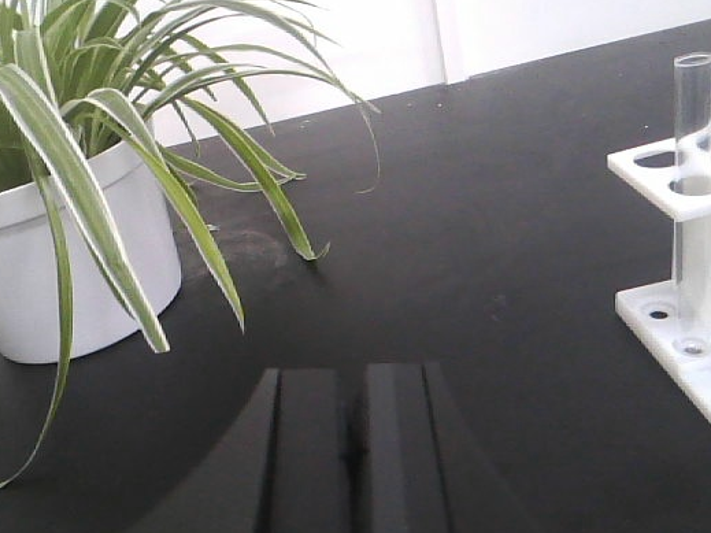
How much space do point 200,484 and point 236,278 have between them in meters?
0.434

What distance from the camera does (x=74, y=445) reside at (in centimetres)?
38.3

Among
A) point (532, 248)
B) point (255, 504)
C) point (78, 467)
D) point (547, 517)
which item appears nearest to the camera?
point (255, 504)

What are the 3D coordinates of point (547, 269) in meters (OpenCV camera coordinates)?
(0.124, 0.002, 0.439)

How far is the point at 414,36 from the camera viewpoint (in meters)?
0.813

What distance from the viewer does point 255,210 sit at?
2.037ft

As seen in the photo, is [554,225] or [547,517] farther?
[554,225]

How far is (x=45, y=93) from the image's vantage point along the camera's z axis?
0.324 m

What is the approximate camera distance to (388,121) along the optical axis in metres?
0.764

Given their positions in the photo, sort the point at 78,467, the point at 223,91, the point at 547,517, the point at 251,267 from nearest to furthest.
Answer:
the point at 547,517 < the point at 78,467 < the point at 251,267 < the point at 223,91

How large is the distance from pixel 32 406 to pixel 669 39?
0.777 meters

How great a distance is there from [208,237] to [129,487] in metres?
0.136

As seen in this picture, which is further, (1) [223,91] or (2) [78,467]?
(1) [223,91]

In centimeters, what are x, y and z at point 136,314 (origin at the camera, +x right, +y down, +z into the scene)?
(-9.1, 2.0, 28.2)

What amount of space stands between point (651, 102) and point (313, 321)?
0.421 metres

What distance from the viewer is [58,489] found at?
35.6 cm

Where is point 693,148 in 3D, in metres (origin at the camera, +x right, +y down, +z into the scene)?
(0.148, -0.052, 0.297)

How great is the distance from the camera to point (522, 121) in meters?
0.674

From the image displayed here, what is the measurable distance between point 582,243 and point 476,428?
182 millimetres

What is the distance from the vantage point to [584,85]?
0.726 metres

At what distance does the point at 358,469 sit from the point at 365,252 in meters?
0.415

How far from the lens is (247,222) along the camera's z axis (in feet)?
1.967

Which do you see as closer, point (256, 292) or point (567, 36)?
point (256, 292)
